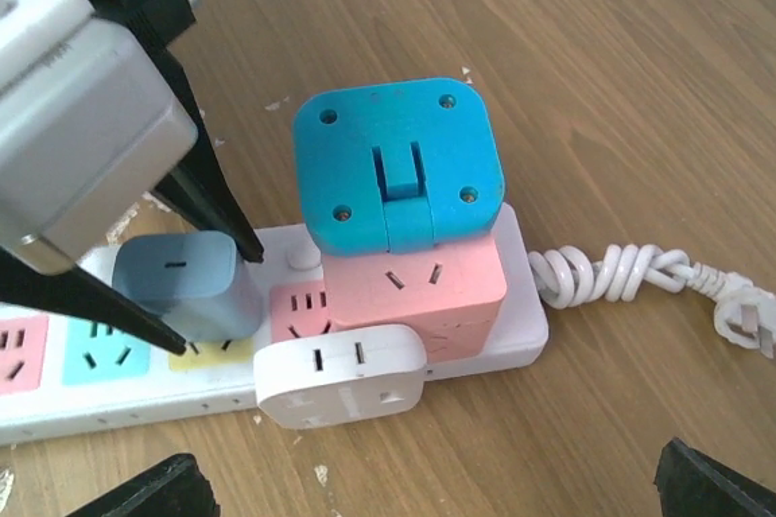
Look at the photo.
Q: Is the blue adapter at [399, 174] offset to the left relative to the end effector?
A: yes
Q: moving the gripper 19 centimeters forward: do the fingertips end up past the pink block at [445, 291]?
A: yes
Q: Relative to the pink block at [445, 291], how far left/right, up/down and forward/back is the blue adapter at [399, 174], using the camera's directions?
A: left: 1.5 centimeters, then up: 3.7 centimeters, then back: 0.5 centimeters
